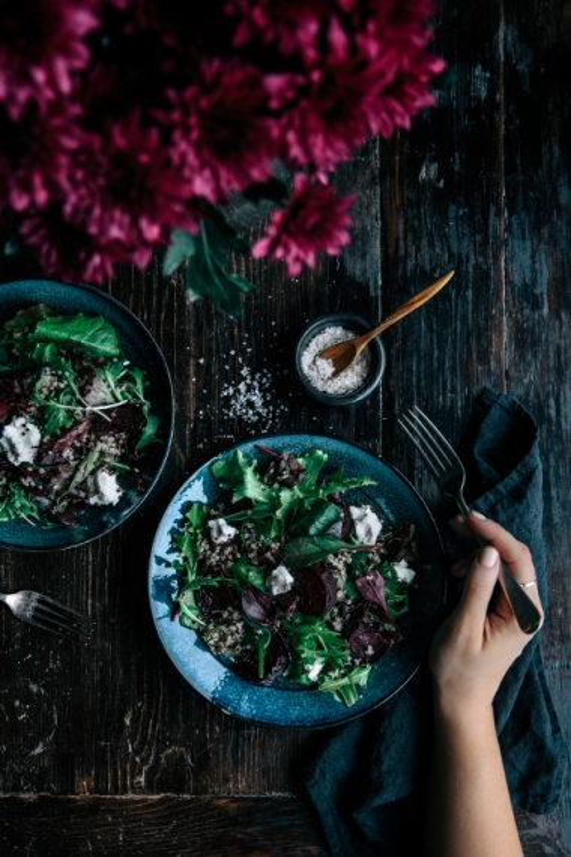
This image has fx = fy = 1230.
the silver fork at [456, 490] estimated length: 7.9 in
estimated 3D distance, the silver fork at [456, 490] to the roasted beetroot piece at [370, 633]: 5.2 in
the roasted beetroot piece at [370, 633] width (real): 1.7 in
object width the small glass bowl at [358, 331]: 2.8 in
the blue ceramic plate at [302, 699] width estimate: 9.3 in
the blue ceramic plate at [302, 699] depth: 38.9 in
